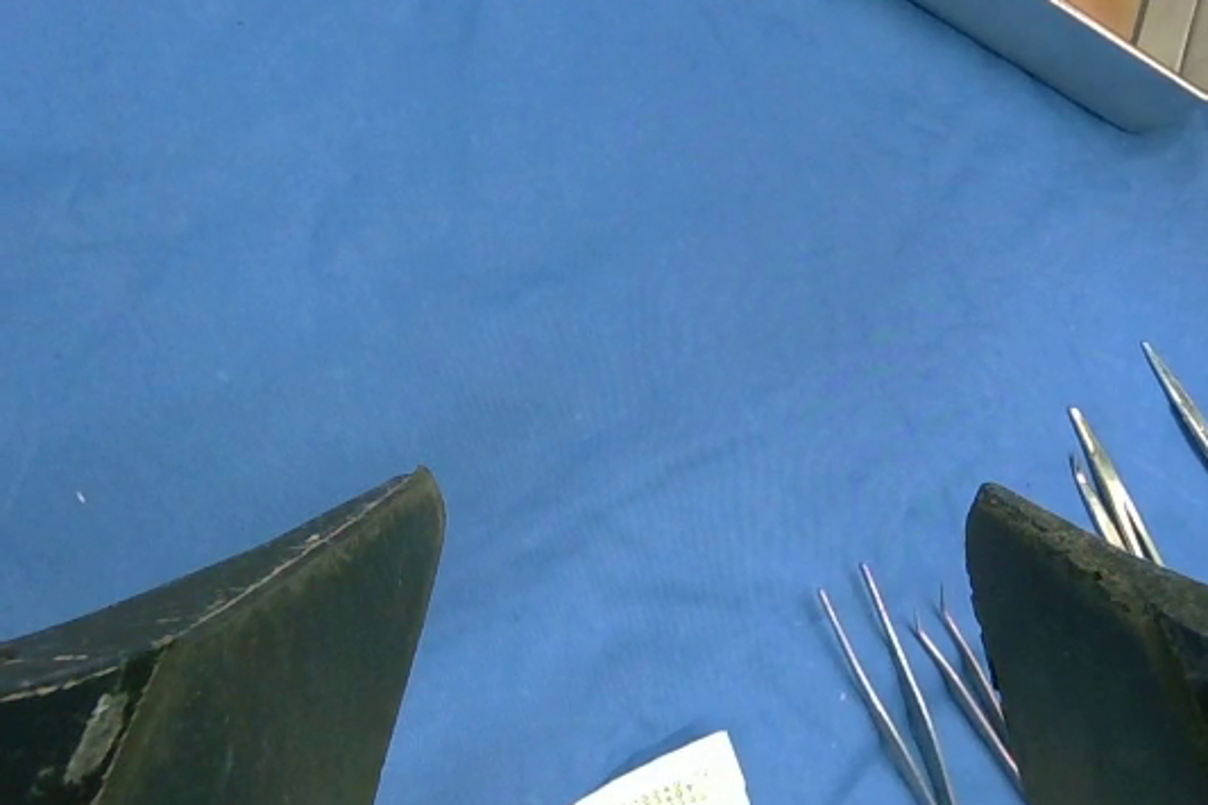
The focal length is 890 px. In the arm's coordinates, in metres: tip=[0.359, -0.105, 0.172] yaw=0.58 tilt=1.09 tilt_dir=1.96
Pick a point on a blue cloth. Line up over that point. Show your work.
Blue cloth: pixel (511, 168)
Spot straight below the gripper: (548, 528)
Gap right in the image ≈ -0.017 m
Gap up in the image ≈ 0.122 m
Image right, in the arm's axes = (cos(yaw), sin(yaw)) = (cos(0.58), sin(0.58)) = (0.836, 0.548)
Image up, in the arm's axes = (-sin(yaw), cos(yaw)) = (-0.548, 0.836)
Move = gap right × image right + gap up × image up = -0.017 × (0.836, 0.548) + 0.122 × (-0.548, 0.836) = (-0.081, 0.093) m
Target = tip + move = (0.359, -0.105) + (-0.081, 0.093) = (0.278, -0.012) m
Length of the move = √((-0.081)² + 0.093²) = 0.123 m
Lined up before the move (within 0.02 m)? 0.123 ≥ 0.02, so no
